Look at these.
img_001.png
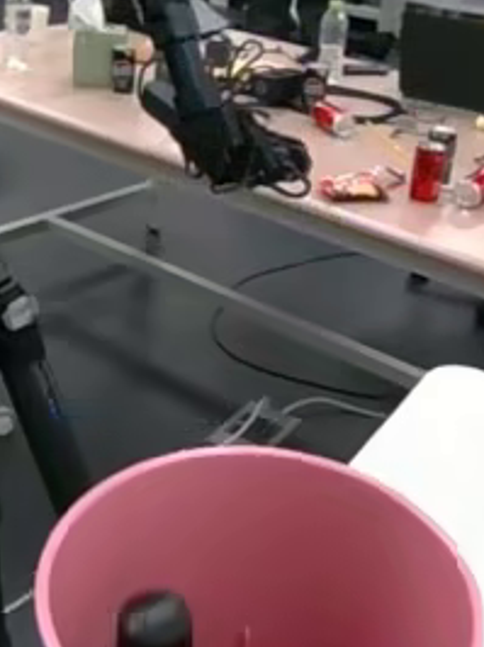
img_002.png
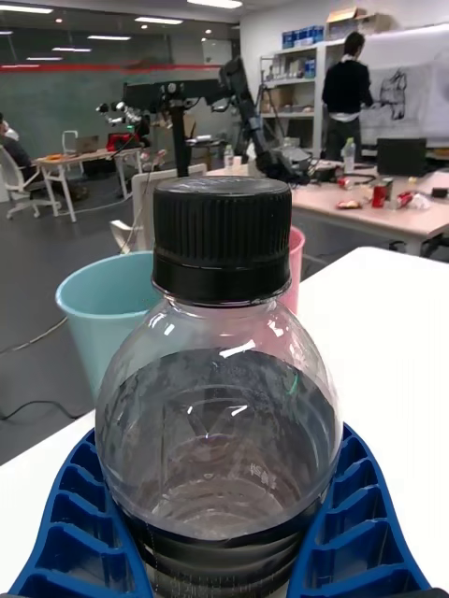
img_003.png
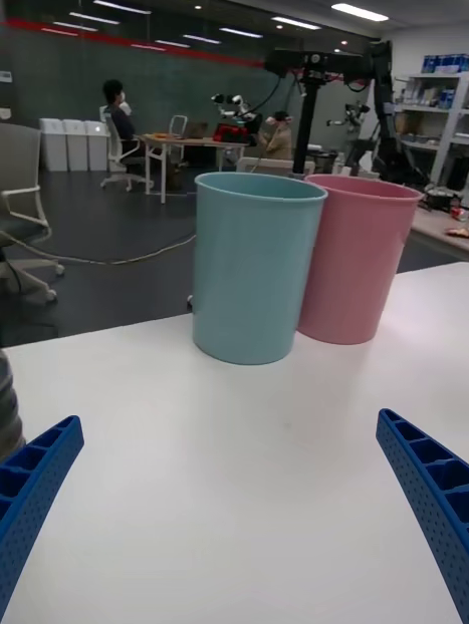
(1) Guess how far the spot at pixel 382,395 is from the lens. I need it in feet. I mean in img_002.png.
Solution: 1.7 feet
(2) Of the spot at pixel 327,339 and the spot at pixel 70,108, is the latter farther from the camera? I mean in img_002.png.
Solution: yes
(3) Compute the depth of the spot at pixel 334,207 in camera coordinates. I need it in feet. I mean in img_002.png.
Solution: 5.6 feet
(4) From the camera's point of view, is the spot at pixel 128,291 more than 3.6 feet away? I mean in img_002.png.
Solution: no
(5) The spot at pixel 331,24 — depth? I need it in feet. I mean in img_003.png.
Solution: 22.2 feet
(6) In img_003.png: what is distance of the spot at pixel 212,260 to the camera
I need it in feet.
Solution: 1.6 feet
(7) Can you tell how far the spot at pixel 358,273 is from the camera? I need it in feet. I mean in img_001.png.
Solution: 10.6 feet
